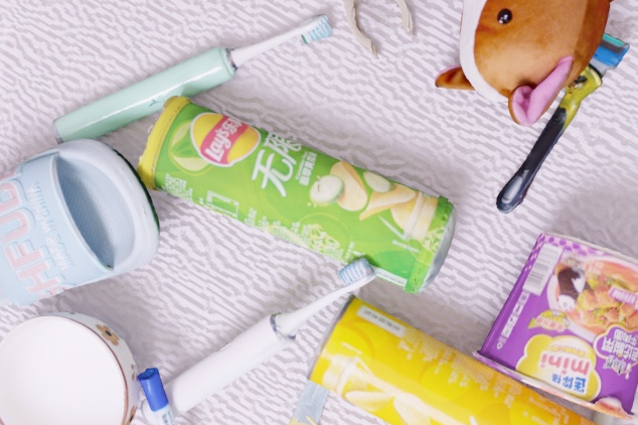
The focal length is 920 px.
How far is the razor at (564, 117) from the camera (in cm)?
64.6
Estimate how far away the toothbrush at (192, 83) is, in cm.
68.2
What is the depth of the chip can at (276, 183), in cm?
65.2
